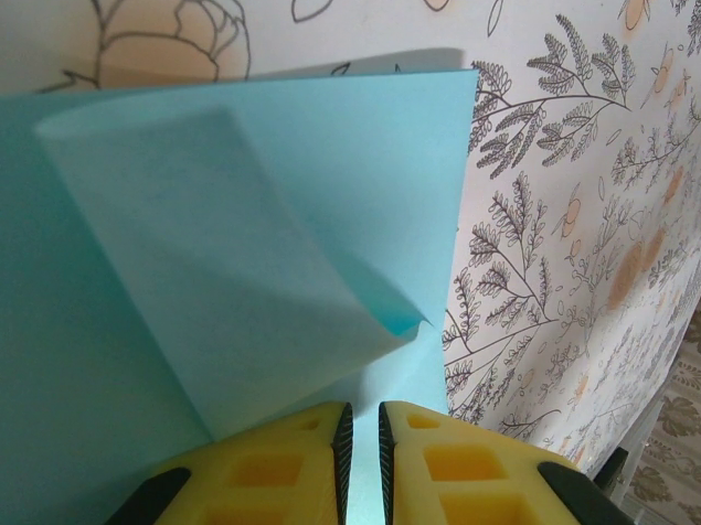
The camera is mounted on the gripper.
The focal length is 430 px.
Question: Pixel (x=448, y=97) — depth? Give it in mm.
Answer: 78 millimetres, roughly.

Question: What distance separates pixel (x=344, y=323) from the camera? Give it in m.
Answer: 0.080 metres.

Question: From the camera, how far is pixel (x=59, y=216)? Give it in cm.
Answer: Its depth is about 4.5 centimetres.

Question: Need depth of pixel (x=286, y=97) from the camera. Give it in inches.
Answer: It's roughly 2.3 inches from the lens.

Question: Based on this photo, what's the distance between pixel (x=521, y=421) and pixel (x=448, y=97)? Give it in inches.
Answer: About 6.2 inches, straight-line.

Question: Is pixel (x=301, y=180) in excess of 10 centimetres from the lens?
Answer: nope

